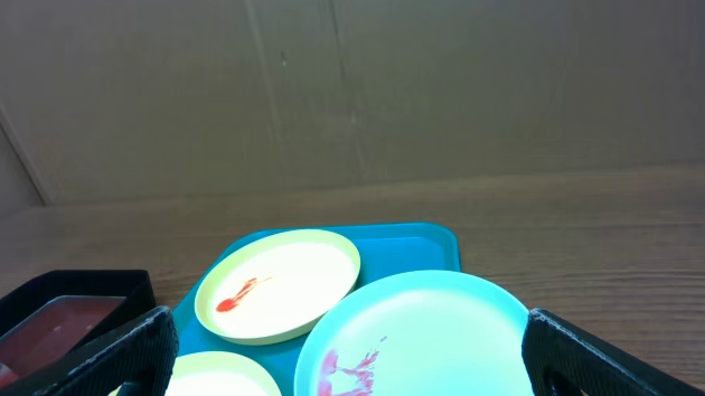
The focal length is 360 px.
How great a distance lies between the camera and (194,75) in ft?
2.115

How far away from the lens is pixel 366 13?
0.537 m

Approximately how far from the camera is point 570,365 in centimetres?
7.6

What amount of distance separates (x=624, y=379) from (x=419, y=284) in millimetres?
295

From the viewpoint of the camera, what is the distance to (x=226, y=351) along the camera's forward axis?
313mm

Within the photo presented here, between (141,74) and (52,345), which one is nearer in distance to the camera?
(52,345)

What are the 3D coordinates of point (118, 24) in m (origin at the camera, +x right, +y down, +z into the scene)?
(-0.422, -0.313, 0.639)

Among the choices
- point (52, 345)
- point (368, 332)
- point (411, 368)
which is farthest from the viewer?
point (52, 345)

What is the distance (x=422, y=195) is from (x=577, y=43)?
0.970 feet

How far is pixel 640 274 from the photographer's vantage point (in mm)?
339

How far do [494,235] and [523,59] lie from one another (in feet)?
0.862

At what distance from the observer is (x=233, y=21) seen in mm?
588

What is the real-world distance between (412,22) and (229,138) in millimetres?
382

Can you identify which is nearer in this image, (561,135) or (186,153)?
(561,135)

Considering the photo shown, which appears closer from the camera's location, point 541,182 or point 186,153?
point 541,182

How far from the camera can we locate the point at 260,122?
653 millimetres

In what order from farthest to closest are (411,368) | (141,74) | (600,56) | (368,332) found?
(141,74) > (600,56) > (368,332) > (411,368)

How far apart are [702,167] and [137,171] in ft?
3.212

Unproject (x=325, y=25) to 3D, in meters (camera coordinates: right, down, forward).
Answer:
(-0.042, -0.268, 0.558)

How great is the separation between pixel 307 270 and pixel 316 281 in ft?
0.094

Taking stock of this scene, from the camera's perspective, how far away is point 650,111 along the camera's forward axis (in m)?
0.502

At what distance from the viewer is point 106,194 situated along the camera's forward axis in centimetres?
82.0

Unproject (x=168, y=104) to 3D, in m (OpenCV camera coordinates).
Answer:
(-0.351, -0.178, 0.683)
